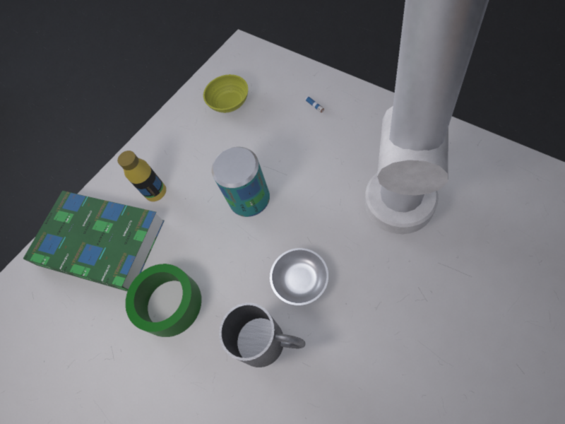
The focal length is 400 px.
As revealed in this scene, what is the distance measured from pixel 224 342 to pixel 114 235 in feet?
0.941

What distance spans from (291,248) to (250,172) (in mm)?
145

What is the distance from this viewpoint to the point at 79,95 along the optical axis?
79.47 inches

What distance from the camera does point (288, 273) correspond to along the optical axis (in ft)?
2.054

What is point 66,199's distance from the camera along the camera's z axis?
2.340 feet

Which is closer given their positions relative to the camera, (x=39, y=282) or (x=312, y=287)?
(x=312, y=287)

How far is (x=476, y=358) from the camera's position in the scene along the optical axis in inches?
21.22

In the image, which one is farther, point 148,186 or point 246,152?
point 148,186

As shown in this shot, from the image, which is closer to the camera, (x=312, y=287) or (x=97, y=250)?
(x=312, y=287)

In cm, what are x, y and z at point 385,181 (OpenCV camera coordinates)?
(13.3, -4.0, 51.4)

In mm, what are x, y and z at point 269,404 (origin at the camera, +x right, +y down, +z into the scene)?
(-18, 267, 550)

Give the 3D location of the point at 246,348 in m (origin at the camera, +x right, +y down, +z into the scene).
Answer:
(-0.054, 0.201, 0.584)

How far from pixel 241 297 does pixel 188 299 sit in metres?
0.084

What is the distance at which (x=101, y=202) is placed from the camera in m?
0.700

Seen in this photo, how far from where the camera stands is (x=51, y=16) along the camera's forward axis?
2353 mm

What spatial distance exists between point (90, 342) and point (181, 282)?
0.599 feet

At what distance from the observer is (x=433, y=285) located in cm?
59.0

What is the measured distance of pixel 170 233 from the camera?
27.26 inches

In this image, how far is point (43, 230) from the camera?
27.20 inches

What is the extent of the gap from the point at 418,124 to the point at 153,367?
19.75 inches

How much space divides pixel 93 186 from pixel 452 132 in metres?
0.674
